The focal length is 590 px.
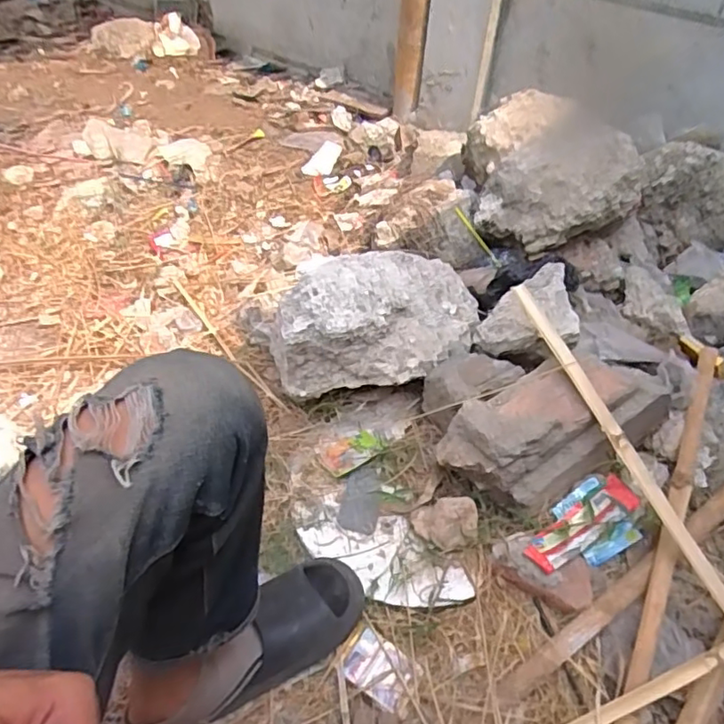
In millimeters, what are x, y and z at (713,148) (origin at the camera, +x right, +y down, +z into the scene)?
(740, -450, 1236)

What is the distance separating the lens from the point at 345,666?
762mm

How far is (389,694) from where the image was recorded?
0.75m

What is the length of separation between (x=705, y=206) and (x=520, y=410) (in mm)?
745

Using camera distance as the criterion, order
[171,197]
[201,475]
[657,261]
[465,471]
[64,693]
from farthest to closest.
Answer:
[171,197], [657,261], [465,471], [201,475], [64,693]

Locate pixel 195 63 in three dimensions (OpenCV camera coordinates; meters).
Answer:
(-0.535, -0.958, 1.893)

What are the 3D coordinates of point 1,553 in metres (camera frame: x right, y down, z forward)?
(-0.228, 0.121, 0.373)

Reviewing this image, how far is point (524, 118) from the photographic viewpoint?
1.22 m

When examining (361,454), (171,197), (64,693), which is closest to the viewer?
(64,693)

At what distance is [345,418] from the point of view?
1.02 metres

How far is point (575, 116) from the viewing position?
3.774 feet

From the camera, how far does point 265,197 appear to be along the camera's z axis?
56.53 inches

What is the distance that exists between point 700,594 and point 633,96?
3.362ft

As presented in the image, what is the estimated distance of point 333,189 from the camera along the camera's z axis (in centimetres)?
147.1

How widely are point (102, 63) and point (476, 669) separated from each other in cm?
194.5

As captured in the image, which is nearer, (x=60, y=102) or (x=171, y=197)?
(x=171, y=197)

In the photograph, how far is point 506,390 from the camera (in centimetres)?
90.0

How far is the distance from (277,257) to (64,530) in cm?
96.0

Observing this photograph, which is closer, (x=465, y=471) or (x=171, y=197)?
(x=465, y=471)

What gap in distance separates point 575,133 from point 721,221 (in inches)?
16.54

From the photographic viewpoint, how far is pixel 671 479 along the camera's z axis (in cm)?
85.9

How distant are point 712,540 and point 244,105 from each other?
162.7 centimetres

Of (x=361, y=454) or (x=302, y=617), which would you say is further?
(x=361, y=454)
